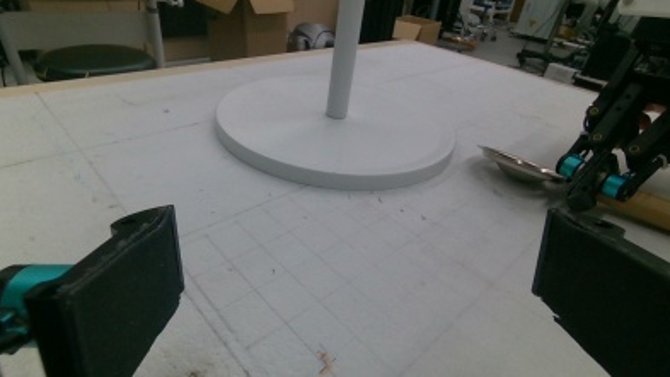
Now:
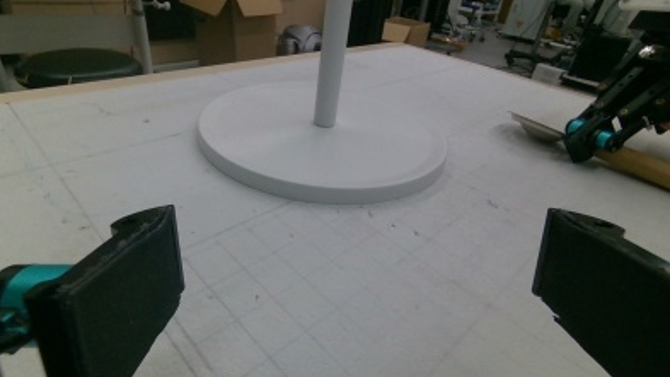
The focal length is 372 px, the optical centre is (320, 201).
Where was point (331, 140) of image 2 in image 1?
[343, 131]
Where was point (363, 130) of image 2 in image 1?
[374, 122]
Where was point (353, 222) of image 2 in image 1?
[364, 207]
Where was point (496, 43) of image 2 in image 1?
[508, 42]
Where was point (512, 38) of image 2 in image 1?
[524, 37]
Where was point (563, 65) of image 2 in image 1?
[576, 65]
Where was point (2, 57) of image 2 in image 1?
[20, 53]
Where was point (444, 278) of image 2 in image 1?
[449, 259]
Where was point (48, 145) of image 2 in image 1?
[76, 132]
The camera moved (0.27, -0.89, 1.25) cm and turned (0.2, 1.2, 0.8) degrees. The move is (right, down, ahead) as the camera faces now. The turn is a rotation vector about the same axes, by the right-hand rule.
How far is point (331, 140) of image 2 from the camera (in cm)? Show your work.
In image 1: (343, 131)
Lens distortion: small
With the camera's turn undone = (343, 131) rotated by (-0.2, -1.2, -0.8) degrees = (334, 132)
Disparity in y = 132 - 140 = -8 px, too small to triangulate
Estimated depth ~ 29.4 cm
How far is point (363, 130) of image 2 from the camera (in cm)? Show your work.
In image 1: (374, 122)
Lens distortion: small
With the camera's turn undone = (374, 122) rotated by (-0.2, -1.2, -0.8) degrees = (365, 123)
Disparity in y = 123 - 130 = -7 px, too small to triangulate
Estimated depth ~ 31.8 cm
